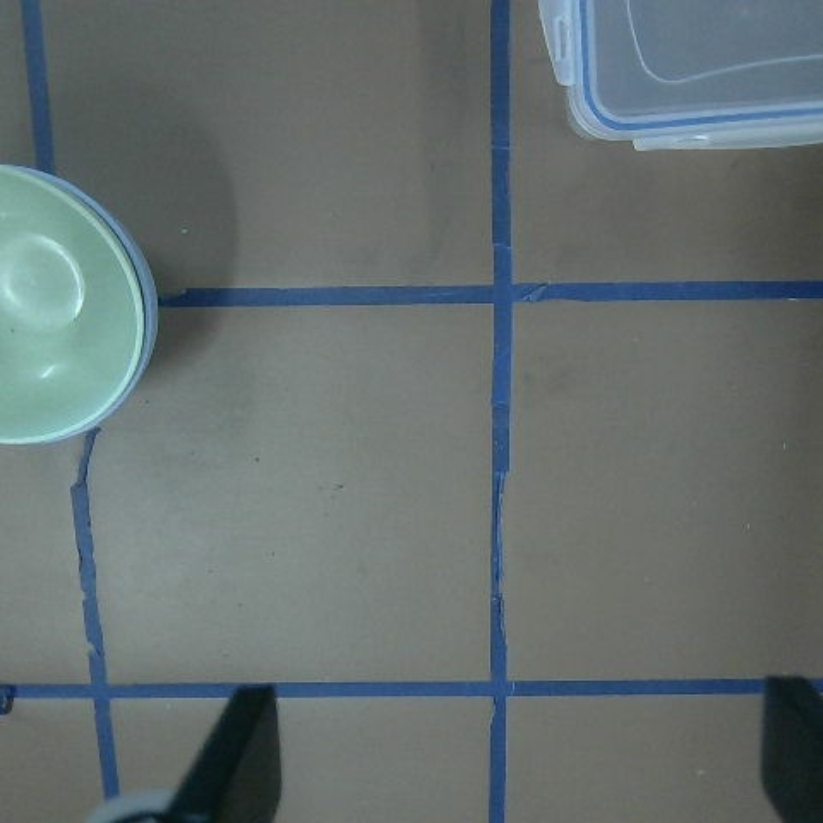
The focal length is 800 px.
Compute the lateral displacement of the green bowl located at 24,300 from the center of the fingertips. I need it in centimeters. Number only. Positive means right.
-24.8
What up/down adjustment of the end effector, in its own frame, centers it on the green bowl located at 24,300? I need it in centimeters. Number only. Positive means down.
-8.7
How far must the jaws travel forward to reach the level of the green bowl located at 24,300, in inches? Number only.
11.2
